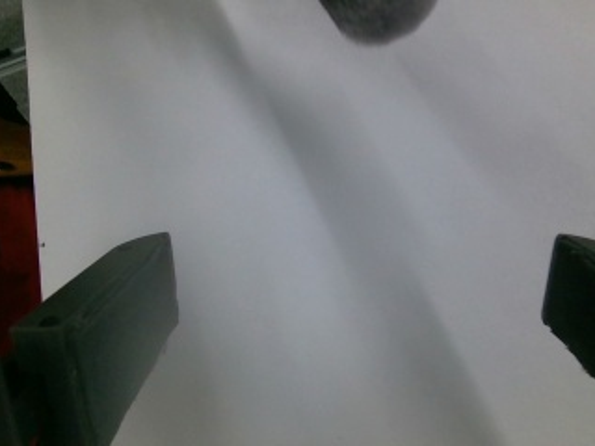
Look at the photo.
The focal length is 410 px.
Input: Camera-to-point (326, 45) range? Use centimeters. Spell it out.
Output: twenty-one centimetres
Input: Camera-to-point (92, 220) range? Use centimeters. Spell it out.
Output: nineteen centimetres
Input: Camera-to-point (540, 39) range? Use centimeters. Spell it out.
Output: twenty centimetres
